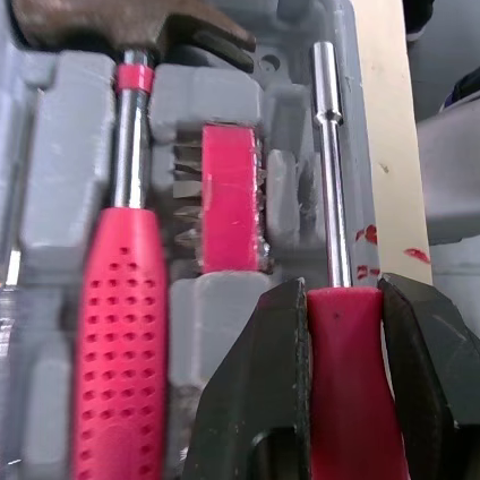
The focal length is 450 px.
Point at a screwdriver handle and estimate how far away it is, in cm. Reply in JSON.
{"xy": [117, 451], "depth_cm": 10.5}
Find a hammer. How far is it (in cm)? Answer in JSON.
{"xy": [143, 19], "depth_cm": 13.8}
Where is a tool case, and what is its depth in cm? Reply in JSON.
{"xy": [19, 104], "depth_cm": 12.9}
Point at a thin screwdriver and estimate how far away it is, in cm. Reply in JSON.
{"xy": [357, 444], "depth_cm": 8.1}
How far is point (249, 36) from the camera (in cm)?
14.5
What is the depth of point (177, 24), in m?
0.143
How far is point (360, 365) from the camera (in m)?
0.087
